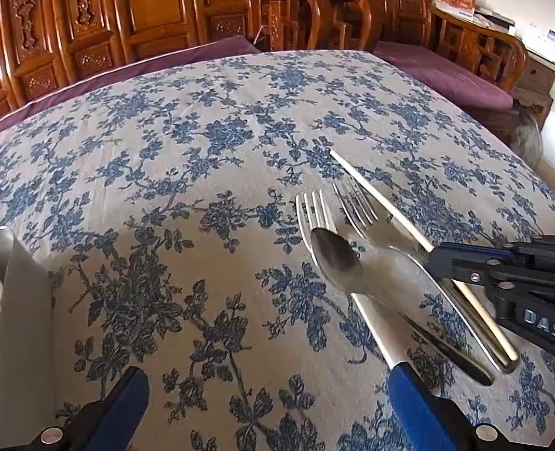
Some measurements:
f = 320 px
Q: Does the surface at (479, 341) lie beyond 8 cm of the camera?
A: Yes.
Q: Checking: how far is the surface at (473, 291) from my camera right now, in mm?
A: 189 mm.
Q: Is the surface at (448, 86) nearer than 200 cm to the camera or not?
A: Yes.
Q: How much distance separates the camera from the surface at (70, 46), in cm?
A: 81.8 cm.
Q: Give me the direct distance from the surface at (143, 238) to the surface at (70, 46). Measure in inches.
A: 42.9 in.
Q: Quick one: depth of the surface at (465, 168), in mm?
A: 292 mm.
